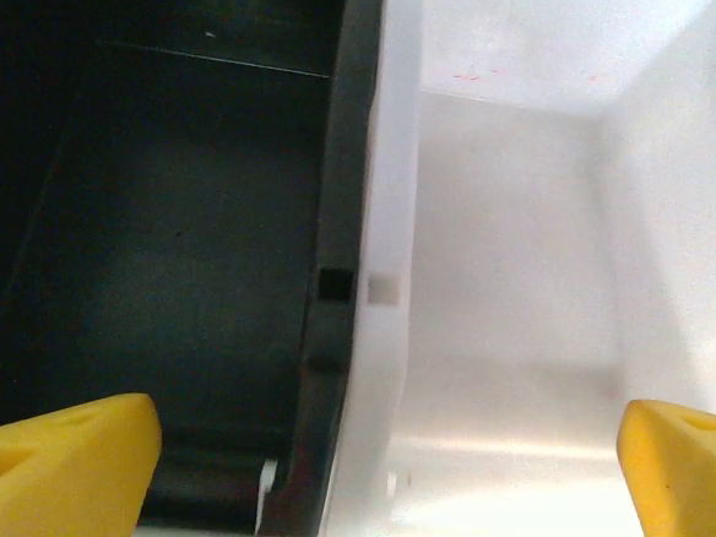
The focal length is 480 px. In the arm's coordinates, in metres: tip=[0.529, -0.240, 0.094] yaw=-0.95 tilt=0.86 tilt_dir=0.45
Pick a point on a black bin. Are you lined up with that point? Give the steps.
Black bin: at (173, 231)
Spot straight below the gripper: (377, 424)
Gap right in the picture ≈ -0.064 m
Gap up in the picture ≈ 0.067 m
Picture right, in the arm's axes = (cos(yaw), sin(yaw)) = (cos(-0.95), sin(-0.95)) = (0.582, -0.813)
Picture up, in the arm's axes = (-sin(yaw), cos(yaw)) = (0.813, 0.582)
Move = gap right × picture right + gap up × picture up = -0.064 × (0.582, -0.813) + 0.067 × (0.813, 0.582) = (0.017, 0.091) m
New position = tip + move = (0.529, -0.240) + (0.017, 0.091) = (0.546, -0.149) m
Length of the move = √(0.017² + 0.091²) = 0.093 m
Lined up (within 0.02 m)? 0.093 ≥ 0.02, so no
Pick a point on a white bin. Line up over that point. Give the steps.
White bin: at (515, 256)
Spot straight below the gripper: (377, 424)
Gap right in the picture ≈ 0.065 m
Gap up in the picture ≈ 0.065 m
Picture right, in the arm's axes = (cos(yaw), sin(yaw)) = (cos(-0.95), sin(-0.95)) = (0.582, -0.813)
Picture up, in the arm's axes = (-sin(yaw), cos(yaw)) = (0.813, 0.582)
Move = gap right × picture right + gap up × picture up = 0.065 × (0.582, -0.813) + 0.065 × (0.813, 0.582) = (0.091, -0.015) m
New position = tip + move = (0.529, -0.240) + (0.091, -0.015) = (0.620, -0.255) m
Length of the move = √(0.091² + (-0.015)²) = 0.092 m
Lined up to begin with (within 0.02 m)? 0.092 ≥ 0.02, so no
